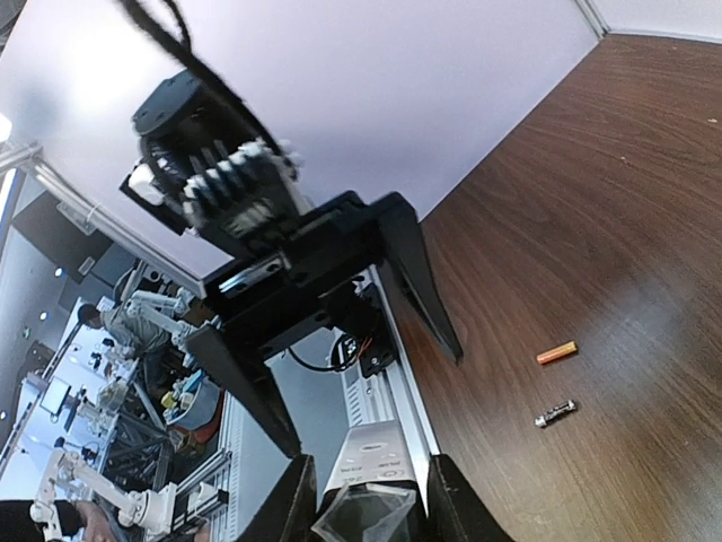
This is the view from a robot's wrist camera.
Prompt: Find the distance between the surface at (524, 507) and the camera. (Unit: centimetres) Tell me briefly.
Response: Depth: 28.6 centimeters.

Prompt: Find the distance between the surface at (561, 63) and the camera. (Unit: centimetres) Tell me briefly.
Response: Depth: 64.5 centimeters.

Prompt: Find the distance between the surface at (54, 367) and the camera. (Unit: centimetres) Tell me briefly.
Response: Depth: 271.4 centimeters.

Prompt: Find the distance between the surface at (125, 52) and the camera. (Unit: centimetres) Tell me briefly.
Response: Depth: 52.3 centimeters.

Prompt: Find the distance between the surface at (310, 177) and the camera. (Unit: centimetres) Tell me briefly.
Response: Depth: 71.0 centimeters.

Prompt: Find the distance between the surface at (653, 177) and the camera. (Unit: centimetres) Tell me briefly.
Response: Depth: 36.2 centimeters.

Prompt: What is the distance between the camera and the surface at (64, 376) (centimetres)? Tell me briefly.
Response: It's 272.3 centimeters away.

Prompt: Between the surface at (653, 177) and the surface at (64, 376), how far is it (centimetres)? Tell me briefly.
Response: Approximately 411.4 centimeters.

